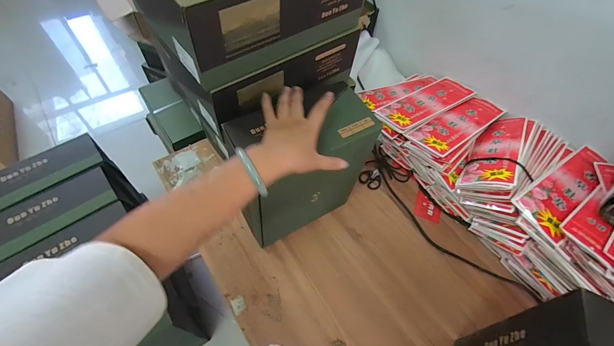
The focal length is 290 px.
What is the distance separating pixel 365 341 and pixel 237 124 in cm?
51.5

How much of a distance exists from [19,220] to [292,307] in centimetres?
66.7

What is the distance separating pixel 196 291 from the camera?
136.4 centimetres

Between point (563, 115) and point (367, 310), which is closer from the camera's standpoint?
point (367, 310)

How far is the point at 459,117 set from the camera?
84.1cm

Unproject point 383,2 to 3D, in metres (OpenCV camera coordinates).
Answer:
(0.275, -0.609, 1.052)

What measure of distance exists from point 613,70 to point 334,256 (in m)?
0.767

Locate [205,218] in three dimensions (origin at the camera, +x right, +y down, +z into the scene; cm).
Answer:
(-12.1, 5.4, 35.0)

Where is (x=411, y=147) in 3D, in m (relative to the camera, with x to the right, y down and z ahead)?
(0.286, -0.070, 0.806)

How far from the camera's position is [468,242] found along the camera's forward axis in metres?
0.765

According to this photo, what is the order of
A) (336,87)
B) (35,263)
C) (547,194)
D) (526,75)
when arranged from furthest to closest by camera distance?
(526,75)
(547,194)
(336,87)
(35,263)

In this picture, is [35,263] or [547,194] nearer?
[35,263]

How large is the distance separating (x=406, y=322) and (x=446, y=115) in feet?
1.856

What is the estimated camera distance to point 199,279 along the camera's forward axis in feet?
4.484

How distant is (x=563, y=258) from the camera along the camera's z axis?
1.977 ft

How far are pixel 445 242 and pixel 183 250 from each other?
0.672 m

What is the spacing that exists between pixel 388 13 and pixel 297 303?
39.89 inches

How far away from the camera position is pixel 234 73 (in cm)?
45.5

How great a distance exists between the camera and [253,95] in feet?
1.660

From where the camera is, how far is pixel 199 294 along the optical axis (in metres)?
1.372

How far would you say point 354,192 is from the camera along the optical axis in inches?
32.06

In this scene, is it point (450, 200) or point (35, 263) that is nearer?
point (35, 263)

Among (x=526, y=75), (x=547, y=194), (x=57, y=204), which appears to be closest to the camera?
(x=547, y=194)
